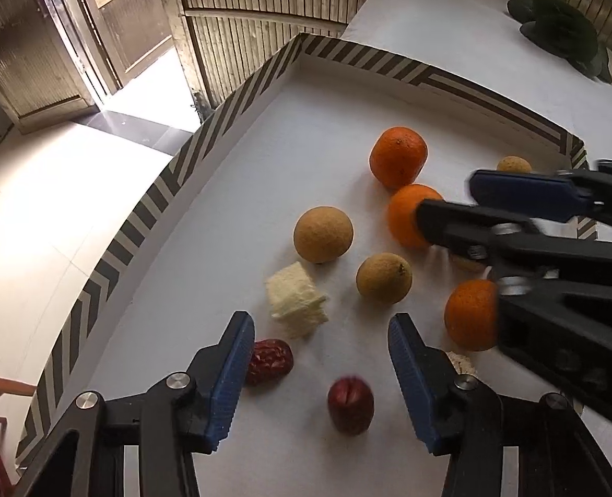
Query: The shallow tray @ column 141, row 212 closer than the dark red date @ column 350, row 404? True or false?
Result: false
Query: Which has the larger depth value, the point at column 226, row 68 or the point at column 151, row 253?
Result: the point at column 226, row 68
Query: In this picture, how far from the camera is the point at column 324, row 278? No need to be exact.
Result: 16 cm
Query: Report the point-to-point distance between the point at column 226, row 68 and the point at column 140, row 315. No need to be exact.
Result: 102 cm
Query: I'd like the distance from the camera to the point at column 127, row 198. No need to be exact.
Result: 116 cm
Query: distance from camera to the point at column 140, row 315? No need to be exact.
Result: 15 cm
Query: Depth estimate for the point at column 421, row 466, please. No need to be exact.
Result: 12 cm
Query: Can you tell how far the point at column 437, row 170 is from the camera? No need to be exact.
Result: 18 cm
